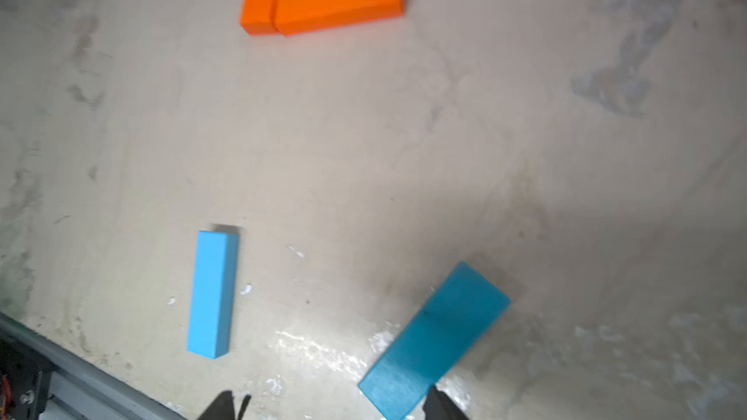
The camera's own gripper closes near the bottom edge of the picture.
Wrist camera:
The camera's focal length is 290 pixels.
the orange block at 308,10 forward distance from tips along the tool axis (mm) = 179
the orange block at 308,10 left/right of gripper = left
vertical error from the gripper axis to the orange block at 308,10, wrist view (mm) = 135 up
